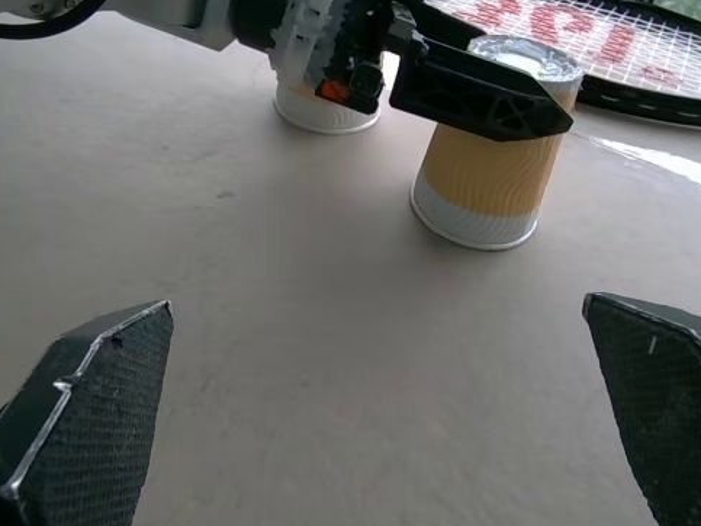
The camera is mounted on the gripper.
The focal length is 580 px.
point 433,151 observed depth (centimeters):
28.6
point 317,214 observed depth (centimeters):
28.3
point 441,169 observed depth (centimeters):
28.0
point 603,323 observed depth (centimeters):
10.0
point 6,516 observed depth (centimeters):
5.5
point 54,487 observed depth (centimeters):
6.1
